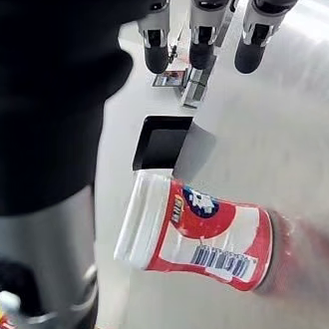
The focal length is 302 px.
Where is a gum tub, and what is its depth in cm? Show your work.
Pixel: (201, 237)
Opposite edges: (188, 272), (210, 196)
Apparent size = √((210 − 188)² + (272 − 196)²) = 79 px
Actual size ≈ 5.5 cm
Distance from the camera = focal length × actual size / apparent size = 302 × 5.5 / 79 = 21.0 cm
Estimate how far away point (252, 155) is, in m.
0.314
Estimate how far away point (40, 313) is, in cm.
8.1
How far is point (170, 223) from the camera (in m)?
0.198
